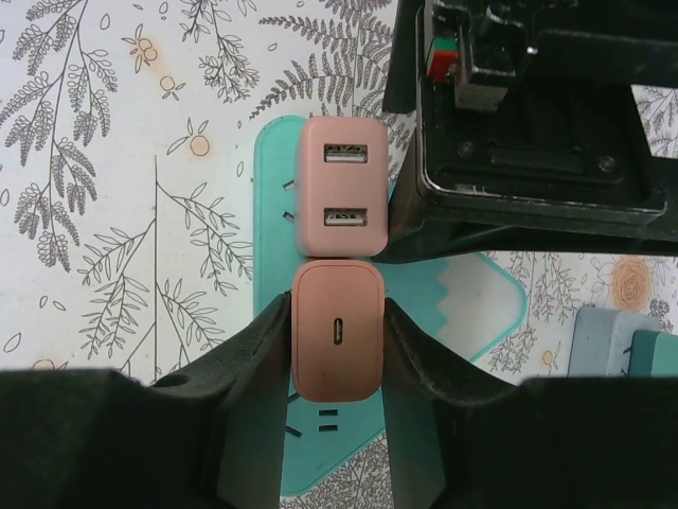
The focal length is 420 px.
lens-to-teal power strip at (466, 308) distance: 23.4 cm
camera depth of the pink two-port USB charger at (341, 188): 11.9 cm
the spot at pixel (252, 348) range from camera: 9.5 cm
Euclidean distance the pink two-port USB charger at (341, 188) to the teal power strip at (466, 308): 14.4 cm
